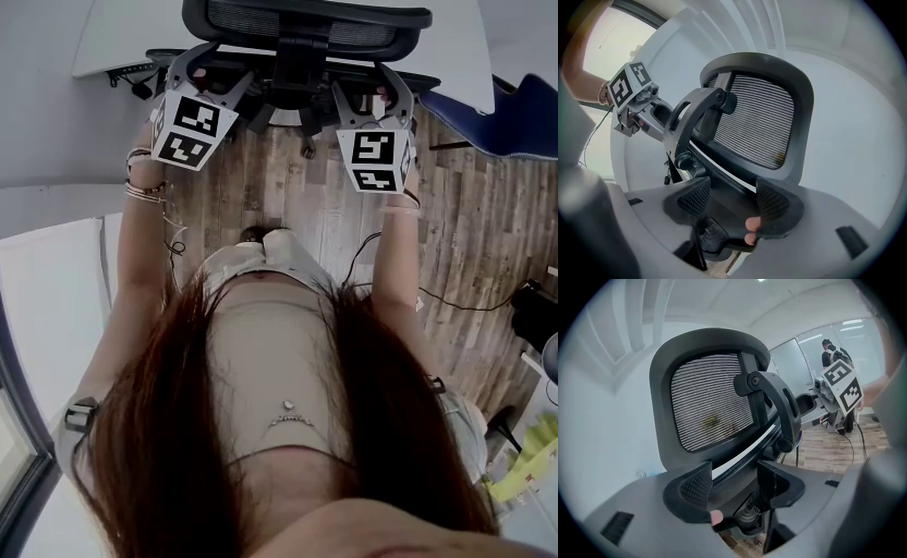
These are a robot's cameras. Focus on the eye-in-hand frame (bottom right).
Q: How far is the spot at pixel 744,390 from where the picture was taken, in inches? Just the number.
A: 4.2
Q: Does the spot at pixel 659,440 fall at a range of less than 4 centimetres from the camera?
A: No.
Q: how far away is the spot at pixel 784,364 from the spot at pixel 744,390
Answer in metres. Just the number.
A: 2.701
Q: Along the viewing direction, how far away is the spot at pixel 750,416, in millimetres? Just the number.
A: 117
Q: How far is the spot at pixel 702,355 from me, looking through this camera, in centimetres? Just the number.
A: 8.6
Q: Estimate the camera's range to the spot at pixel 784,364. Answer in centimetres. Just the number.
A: 183.7
